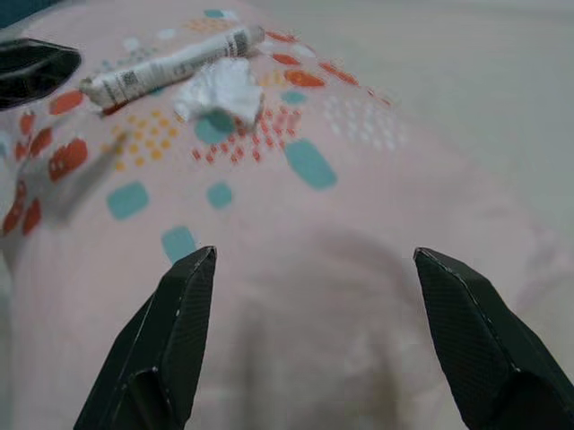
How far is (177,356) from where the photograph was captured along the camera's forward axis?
0.074m

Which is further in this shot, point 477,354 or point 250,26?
point 250,26

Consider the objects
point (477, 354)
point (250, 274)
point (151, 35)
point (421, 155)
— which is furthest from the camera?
point (151, 35)

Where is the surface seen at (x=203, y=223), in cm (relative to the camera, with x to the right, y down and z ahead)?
(-5.0, 0.8, 21.5)

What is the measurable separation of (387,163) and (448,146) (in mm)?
68

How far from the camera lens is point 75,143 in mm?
268

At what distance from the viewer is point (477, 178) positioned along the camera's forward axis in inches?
10.40

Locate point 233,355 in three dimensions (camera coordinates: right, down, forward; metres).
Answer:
(-0.029, 0.079, 0.195)

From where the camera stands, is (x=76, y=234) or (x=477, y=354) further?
(x=76, y=234)

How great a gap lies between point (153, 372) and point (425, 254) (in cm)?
8.0

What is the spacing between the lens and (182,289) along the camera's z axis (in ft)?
0.272

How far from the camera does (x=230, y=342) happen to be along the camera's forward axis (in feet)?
0.642

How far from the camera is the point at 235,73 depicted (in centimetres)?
26.0

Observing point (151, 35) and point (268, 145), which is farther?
point (151, 35)

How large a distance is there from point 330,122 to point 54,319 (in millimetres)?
209

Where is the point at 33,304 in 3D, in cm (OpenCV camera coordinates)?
(-15.0, 5.6, 21.5)

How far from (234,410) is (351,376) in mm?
70

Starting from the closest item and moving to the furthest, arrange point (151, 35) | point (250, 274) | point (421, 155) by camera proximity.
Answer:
point (250, 274) → point (421, 155) → point (151, 35)

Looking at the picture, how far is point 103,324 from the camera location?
0.644ft

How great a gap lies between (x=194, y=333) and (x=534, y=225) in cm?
24.8

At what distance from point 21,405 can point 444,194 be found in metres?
0.280

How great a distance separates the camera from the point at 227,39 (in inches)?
11.64

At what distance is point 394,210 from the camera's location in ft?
0.742
